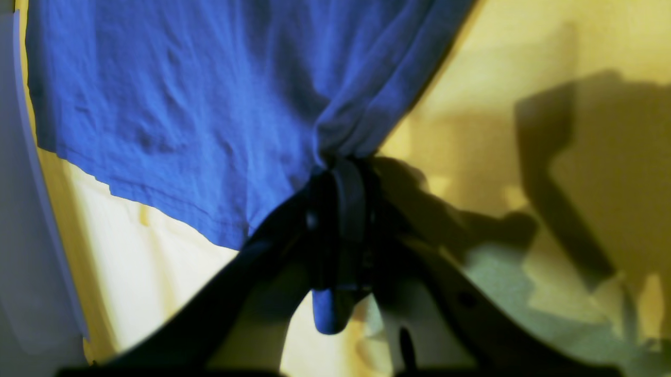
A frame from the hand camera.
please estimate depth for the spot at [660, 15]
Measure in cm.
6.1

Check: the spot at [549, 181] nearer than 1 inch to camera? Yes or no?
No

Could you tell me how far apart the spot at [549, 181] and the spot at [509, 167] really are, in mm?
11

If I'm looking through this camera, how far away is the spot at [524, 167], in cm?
8.4

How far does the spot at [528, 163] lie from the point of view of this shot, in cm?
8.3

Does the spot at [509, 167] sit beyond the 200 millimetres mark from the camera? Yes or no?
No

